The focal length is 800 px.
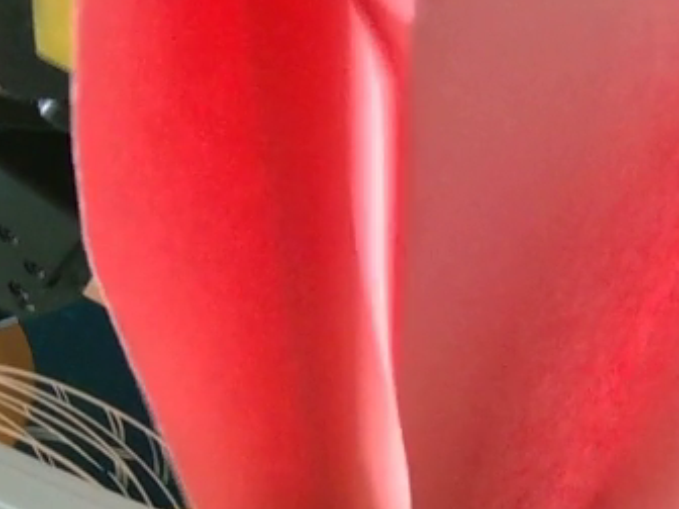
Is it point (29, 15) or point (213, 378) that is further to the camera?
point (29, 15)

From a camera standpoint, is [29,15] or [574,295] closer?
[574,295]

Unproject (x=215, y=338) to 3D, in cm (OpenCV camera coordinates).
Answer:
(-1.0, 0.7, 6.7)

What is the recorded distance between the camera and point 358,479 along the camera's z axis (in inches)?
2.67

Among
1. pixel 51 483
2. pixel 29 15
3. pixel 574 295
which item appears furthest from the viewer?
pixel 51 483

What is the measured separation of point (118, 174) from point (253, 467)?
2.7 cm

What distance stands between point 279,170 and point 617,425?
0.116 feet

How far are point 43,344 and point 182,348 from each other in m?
0.751

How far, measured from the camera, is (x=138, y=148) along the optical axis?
67 mm

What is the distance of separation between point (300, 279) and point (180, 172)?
13 millimetres

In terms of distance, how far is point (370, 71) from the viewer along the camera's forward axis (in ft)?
0.209

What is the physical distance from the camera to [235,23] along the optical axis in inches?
2.61

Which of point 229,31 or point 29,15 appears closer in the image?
point 229,31

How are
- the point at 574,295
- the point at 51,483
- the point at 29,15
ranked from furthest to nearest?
the point at 51,483
the point at 29,15
the point at 574,295

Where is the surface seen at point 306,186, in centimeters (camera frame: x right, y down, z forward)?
(-0.3, -0.6, 6.6)

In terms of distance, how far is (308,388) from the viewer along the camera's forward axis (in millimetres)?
67

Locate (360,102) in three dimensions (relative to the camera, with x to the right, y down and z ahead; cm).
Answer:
(0.2, -1.2, 6.4)

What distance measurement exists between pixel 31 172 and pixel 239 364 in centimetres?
19.1

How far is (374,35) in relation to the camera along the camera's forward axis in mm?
63

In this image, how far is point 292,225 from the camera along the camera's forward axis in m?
0.066

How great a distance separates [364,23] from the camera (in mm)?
63

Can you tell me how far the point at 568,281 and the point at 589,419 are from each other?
0.47 inches

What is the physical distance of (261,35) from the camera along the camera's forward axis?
6.6 centimetres
